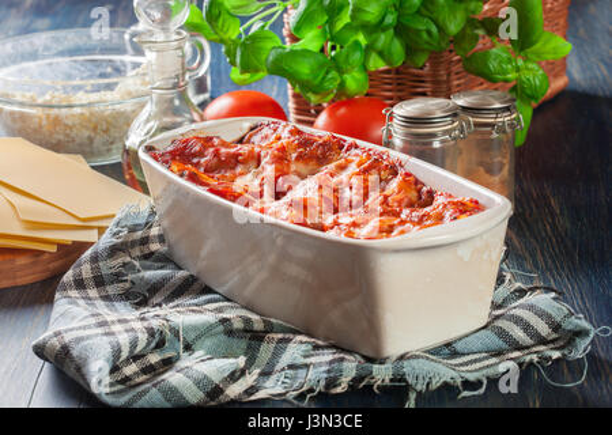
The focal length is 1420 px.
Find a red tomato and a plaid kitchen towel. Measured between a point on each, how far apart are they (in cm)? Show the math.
Red tomato: pixel (244, 106), depth ≈ 140.5 cm
Plaid kitchen towel: pixel (253, 352), depth ≈ 104.7 cm
Offset in the image plane ≈ 21.1 cm
Depth offset = 140.5 - 104.7 = 35.8 cm
Distance = √(offset in the image plane² + depth offset²) = √(21.1² + 35.8²) = 41.6 cm
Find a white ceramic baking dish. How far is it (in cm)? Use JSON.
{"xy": [333, 265], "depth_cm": 99.9}
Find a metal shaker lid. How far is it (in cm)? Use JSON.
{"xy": [483, 99], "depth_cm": 121.8}
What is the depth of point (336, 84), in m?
1.309
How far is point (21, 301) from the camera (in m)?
1.153
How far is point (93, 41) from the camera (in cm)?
158.2
